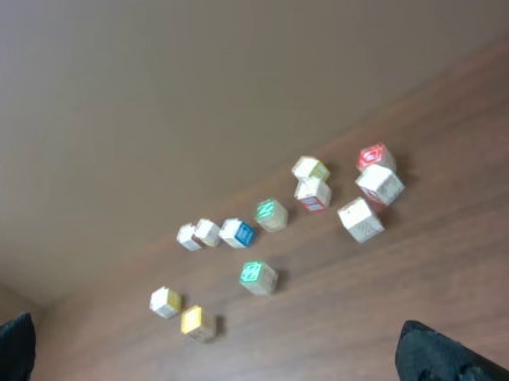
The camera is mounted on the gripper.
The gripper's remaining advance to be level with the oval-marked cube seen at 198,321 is 30.2 cm.
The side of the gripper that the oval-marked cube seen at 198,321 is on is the left.
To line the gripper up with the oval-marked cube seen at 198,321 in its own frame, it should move 2.5 cm to the left and 27.0 cm down.
